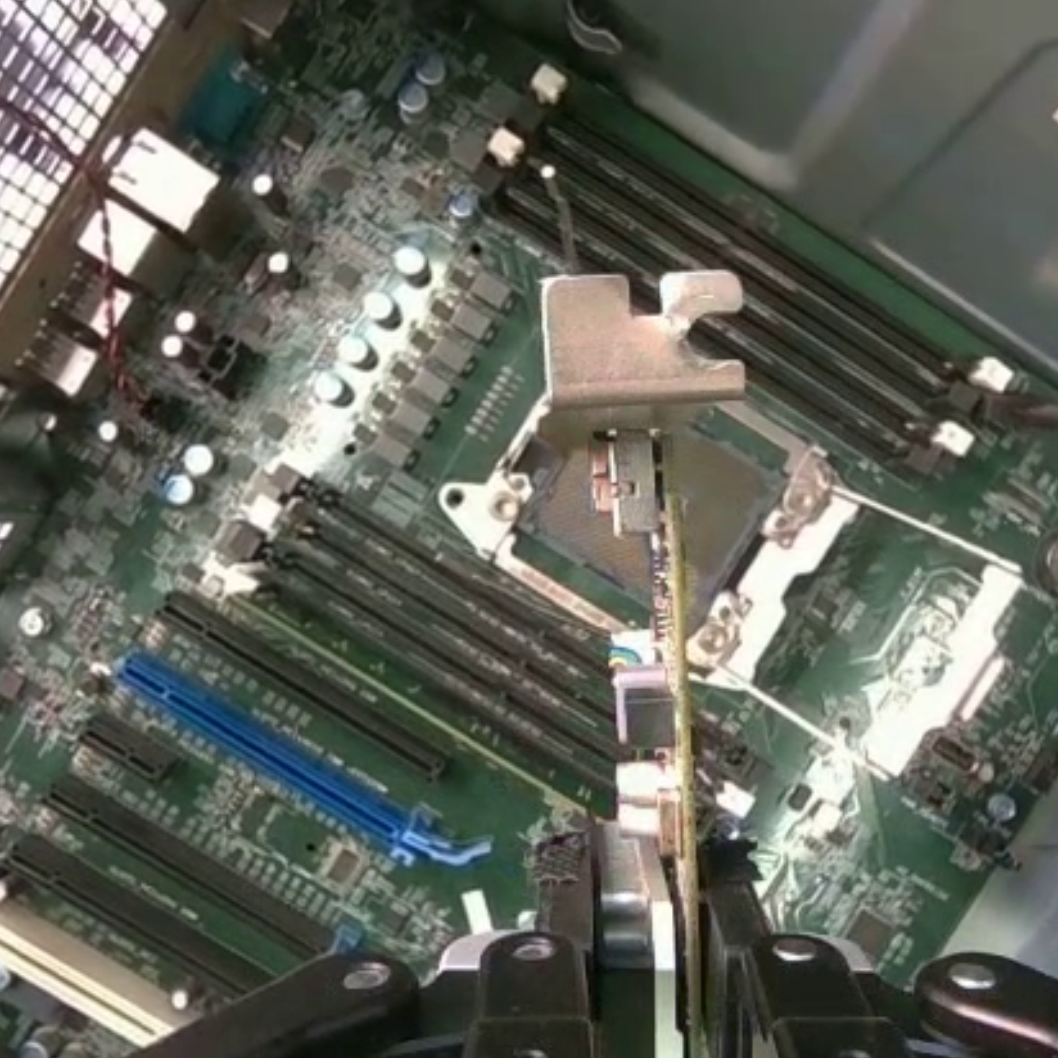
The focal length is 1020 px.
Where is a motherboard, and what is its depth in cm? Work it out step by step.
Location: (276, 712)
Edges: (47, 416), (952, 930)
Size in pixels = √((952 - 47)² + (930 - 416)²) = 1041 px
True size ≈ 29.5 cm
Distance from the camera = focal length · true size / size in pixels = 1020 · 29.5 / 1041 = 28.9 cm
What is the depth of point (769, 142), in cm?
26.5
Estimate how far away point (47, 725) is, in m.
0.284
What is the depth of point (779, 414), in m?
0.286
